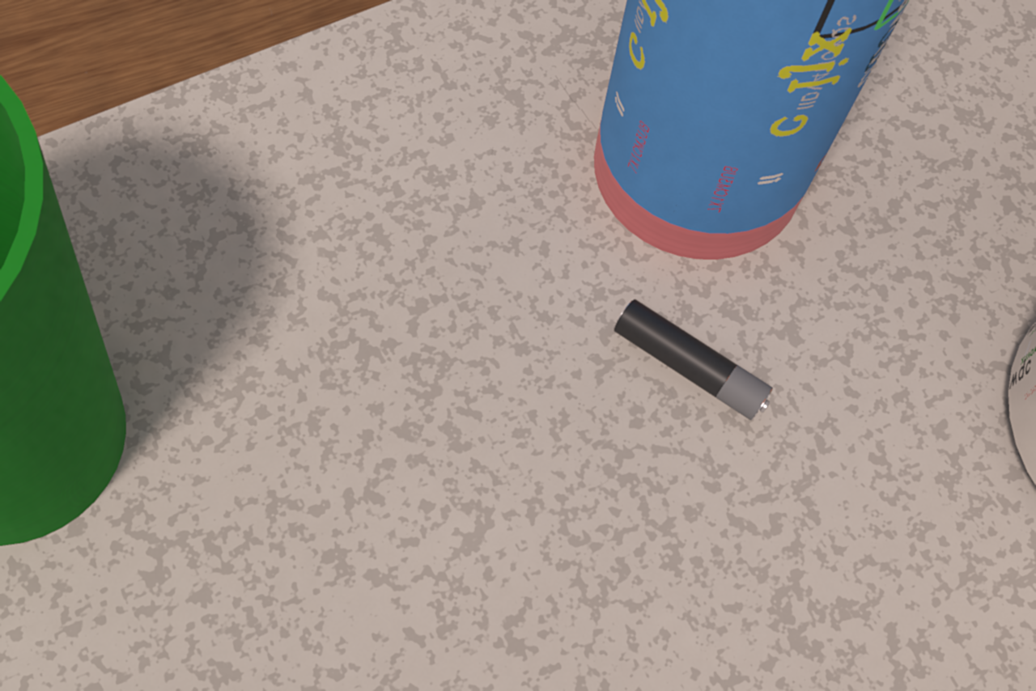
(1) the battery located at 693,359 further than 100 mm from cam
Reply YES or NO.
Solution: YES
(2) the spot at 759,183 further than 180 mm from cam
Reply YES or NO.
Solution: YES
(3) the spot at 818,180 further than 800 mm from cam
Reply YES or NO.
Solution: NO
